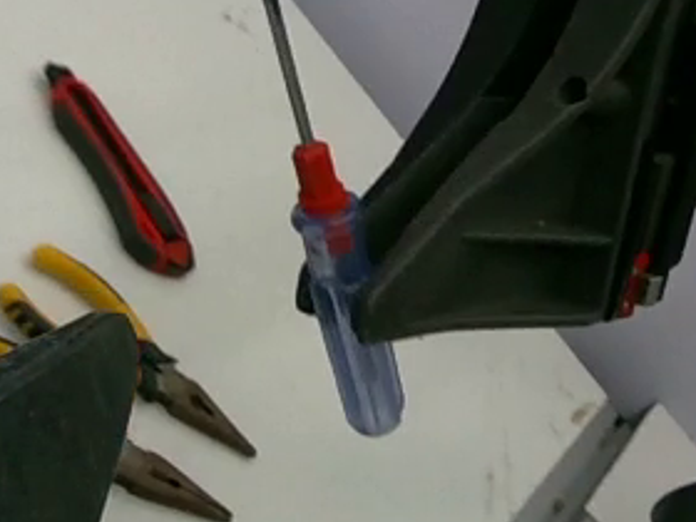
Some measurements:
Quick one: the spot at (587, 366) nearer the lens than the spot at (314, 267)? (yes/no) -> No.
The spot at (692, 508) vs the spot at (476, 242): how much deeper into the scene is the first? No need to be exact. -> ~30 cm.
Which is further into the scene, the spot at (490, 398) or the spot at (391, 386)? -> The spot at (490, 398).
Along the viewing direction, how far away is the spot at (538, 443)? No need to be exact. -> ~73 cm.
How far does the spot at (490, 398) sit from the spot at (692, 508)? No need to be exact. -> ~22 cm.
